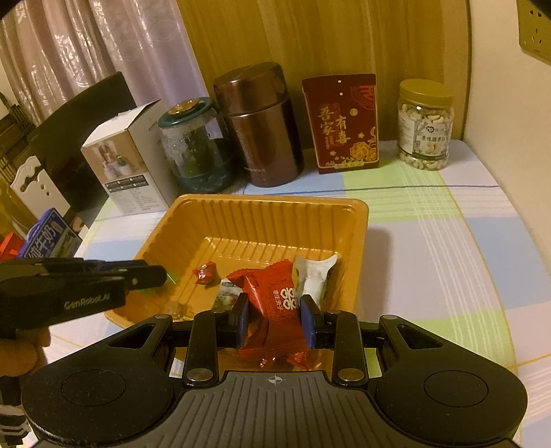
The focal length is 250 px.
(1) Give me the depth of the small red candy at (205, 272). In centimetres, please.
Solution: Roughly 32.7 centimetres from the viewpoint.
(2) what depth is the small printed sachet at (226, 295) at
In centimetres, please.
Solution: 28.8 centimetres, roughly.
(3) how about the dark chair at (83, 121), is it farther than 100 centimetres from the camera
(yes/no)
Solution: No
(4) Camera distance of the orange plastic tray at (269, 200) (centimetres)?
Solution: Close to 31.6 centimetres.
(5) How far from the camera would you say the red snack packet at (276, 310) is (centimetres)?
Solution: Approximately 13.0 centimetres.
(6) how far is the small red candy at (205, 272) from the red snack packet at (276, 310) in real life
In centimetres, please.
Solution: Around 21.8 centimetres.
